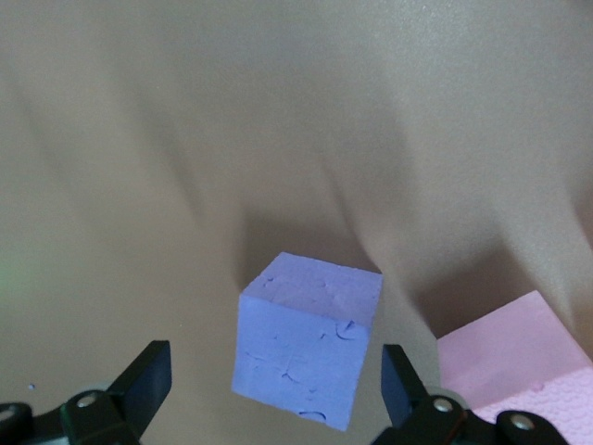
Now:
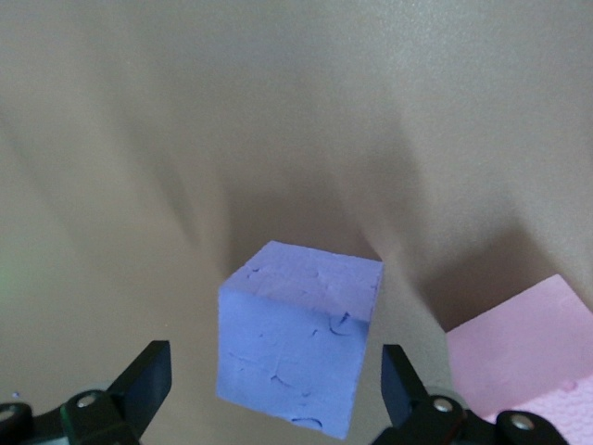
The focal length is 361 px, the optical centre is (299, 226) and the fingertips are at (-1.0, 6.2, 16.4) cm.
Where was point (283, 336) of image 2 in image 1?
[295, 339]
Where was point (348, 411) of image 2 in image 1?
[350, 406]
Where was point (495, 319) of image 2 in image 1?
[480, 328]
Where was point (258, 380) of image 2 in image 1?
[270, 377]
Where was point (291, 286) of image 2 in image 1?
[302, 294]
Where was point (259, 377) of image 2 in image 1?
[272, 375]
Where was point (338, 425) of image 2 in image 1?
[340, 418]
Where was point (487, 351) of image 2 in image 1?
[473, 357]
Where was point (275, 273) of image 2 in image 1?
[288, 282]
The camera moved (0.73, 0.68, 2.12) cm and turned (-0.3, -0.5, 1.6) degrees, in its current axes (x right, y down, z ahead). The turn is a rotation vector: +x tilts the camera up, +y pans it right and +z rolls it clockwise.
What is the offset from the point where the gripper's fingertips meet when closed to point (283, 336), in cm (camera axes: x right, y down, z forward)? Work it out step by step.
Same point in image 1: (295, 339)
Lens distortion: small
With the camera's turn undone = (295, 339) rotated by (0.3, 0.5, -1.6) degrees = (301, 337)
Disparity in x = 301 - 283 = 18 px
Pixels from centre = 301 - 299 = 2 px
Depth = (focal length · move right - pixels from centre · move ahead) / disparity = (361 · 0.73 - 2 · 2.12) / 18 = (263.53 - 4.24) / 18 = 259.29 / 18 = 14.4 cm
Right of the camera = (x - centre x) · depth / focal length = (283 - 299) · 14.4 / 361 = -0.6 cm
Down from the camera = (y - centre y) · depth / focal length = (336 - 226) · 14.4 / 361 = 4.4 cm
Offset = (right, down, depth) - fingertips = (-0.6, 4.4, 14.4) - (-1.0, 6.2, 16.4) = (0.4, -1.8, -2.0) cm
Would the fingertips close on that exact spot? no
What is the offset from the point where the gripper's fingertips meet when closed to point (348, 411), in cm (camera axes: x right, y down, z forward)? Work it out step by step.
Same point in image 1: (350, 406)
Lens distortion: small
With the camera's turn undone = (350, 406) rotated by (0.3, 0.5, -1.6) degrees = (358, 402)
Disparity in x = 358 - 348 = 10 px
Pixels from centre = 358 - 299 = 59 px
Depth = (focal length · move right - pixels from centre · move ahead) / disparity = (361 · 0.73 - 59 · 2.12) / 10 = (263.53 - 125.08) / 10 = 138.45 / 10 = 13.8 cm
Right of the camera = (x - centre x) · depth / focal length = (348 - 299) · 13.8 / 361 = 1.9 cm
Down from the camera = (y - centre y) · depth / focal length = (411 - 226) · 13.8 / 361 = 7.1 cm
Offset = (right, down, depth) - fingertips = (1.9, 7.1, 13.8) - (-1.0, 6.2, 16.4) = (2.9, 0.9, -2.6) cm
Would the fingertips close on that exact spot? maybe
